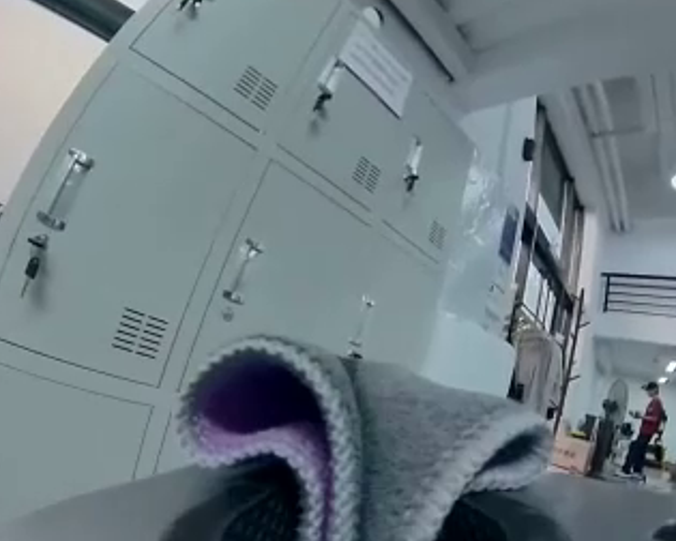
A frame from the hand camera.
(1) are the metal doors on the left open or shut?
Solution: Shut
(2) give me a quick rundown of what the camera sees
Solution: A grey cloth with a purple inner side is bunched up at the gripper, in front of a bank of light grey metal lockers with handles and keys. On the right, the room opens up to tall windows, a rack with clothing on it and a person in a red top standing in the background.
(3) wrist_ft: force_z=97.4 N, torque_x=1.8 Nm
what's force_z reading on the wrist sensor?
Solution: The wrist sensor's force_z is reading 97.4 N.
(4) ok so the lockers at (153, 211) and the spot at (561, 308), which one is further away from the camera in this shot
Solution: spot at (561, 308)
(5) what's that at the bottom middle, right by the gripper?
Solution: A grey cloth with a purple side
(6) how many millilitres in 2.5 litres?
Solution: 2500 mL
